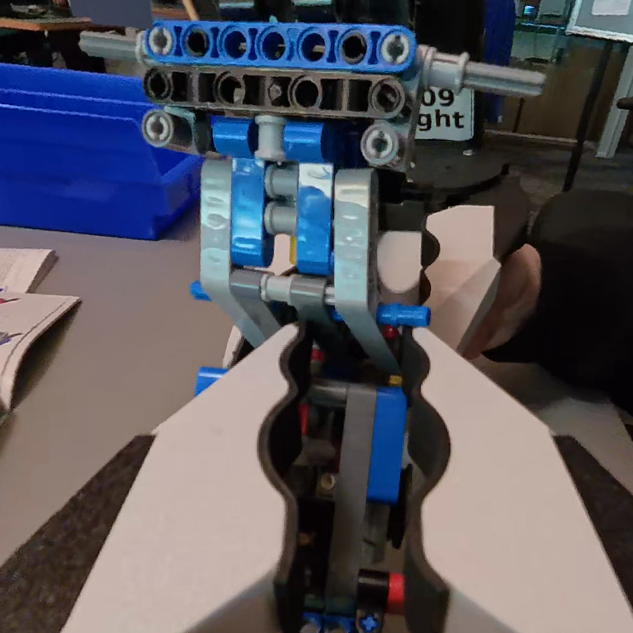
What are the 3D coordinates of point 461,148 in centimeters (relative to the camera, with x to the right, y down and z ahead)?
(6.9, -7.7, 26.1)

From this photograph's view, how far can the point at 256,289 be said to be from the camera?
0.13 meters

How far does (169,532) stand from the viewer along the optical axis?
0.07m

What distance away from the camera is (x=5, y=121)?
1.532ft

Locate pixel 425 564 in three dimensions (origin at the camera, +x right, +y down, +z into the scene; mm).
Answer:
(15, 34, 68)

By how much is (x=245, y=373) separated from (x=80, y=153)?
0.42 meters

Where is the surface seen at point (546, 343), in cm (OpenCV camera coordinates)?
(13.6, 1.7, 30.9)

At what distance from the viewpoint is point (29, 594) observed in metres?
0.07

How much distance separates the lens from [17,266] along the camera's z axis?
430mm

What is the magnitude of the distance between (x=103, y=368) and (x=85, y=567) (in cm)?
27.9

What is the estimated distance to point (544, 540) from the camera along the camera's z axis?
70 mm

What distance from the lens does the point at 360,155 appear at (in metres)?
0.13

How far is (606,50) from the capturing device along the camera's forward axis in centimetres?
167.6

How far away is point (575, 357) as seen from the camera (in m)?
0.31
